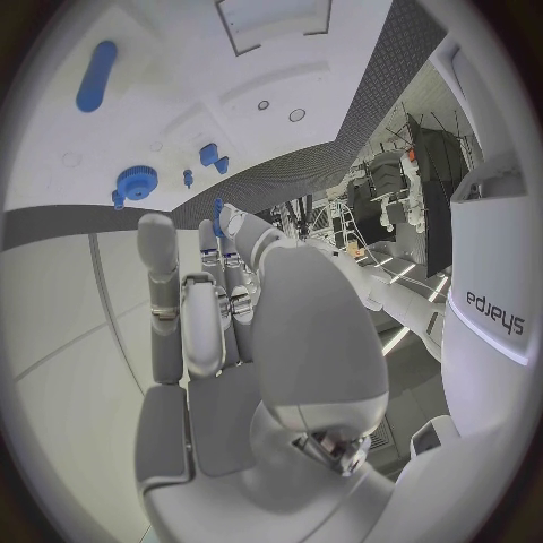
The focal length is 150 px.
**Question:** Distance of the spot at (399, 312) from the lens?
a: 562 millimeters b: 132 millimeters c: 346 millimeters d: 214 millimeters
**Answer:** c

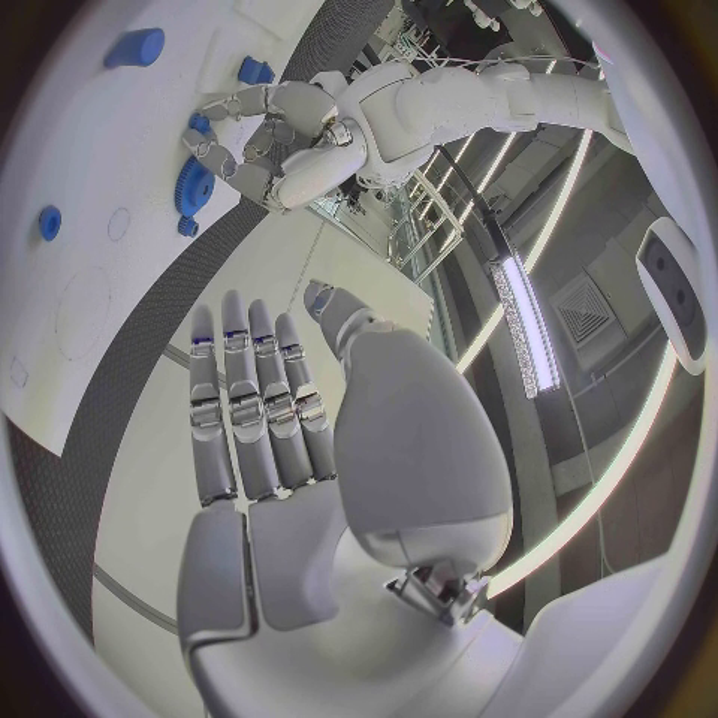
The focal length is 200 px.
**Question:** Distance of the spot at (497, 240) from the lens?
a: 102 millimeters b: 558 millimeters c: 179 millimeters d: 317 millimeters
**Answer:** b

